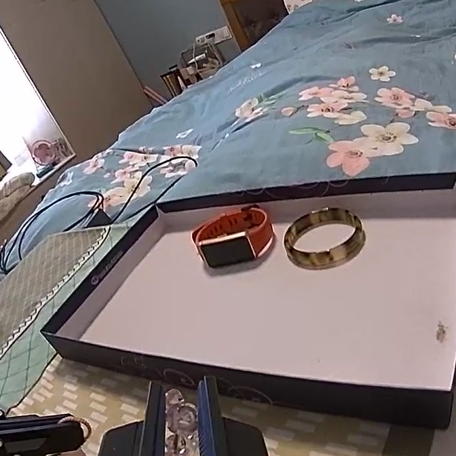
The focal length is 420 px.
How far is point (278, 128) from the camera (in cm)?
63.3
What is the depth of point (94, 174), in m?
1.13
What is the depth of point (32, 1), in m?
2.12
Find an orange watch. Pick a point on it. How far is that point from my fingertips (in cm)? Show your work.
Where the fingertips would meet: pixel (181, 406), depth ≈ 12.9 cm
Orange watch: pixel (237, 236), depth ≈ 31.6 cm
Ahead = object depth − fingertip depth = 31.6 − 12.9 = 18.7 cm
Right of the fingertips ≈ 4.5 cm
Down from the fingertips ≈ -7.9 cm
Total distance = √(ahead² + right² + down²) = √(18.7² + 4.5² + (-7.9)²) = 20.8 cm
